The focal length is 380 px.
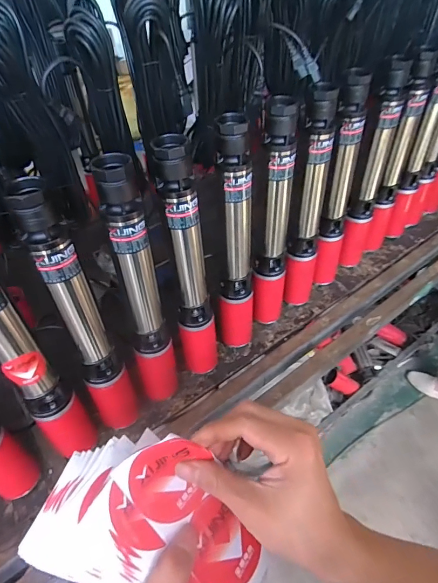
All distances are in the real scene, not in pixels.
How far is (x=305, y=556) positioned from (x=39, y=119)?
64.3 centimetres

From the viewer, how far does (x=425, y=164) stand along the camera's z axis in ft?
3.556

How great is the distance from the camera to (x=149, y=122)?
2.348 feet

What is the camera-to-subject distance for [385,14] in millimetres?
931

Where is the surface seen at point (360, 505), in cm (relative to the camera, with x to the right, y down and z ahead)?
(55.1, 83.8, 146.8)

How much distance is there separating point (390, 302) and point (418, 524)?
0.899 metres

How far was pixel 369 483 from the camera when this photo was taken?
1.474m

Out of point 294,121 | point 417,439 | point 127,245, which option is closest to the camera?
point 127,245

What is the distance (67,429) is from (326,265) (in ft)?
2.411

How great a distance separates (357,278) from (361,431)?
2.903 feet

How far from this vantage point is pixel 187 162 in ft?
1.805

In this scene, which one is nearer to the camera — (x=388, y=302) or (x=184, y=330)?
(x=184, y=330)

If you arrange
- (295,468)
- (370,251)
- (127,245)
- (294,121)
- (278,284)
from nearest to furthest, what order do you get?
1. (295,468)
2. (127,245)
3. (294,121)
4. (278,284)
5. (370,251)

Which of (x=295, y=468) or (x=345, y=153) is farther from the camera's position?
(x=345, y=153)

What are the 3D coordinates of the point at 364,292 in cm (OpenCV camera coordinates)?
(40.7, 0.4, 104.8)

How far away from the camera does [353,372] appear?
5.559ft

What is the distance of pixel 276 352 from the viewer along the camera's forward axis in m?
0.900

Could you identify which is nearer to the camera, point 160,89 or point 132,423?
point 160,89

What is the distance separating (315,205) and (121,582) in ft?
2.432

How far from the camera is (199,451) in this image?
0.285 metres

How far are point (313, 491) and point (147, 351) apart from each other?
49.6 centimetres

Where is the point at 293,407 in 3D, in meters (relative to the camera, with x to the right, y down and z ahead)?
(0.304, 0.471, 1.530)

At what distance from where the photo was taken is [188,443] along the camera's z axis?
0.926ft
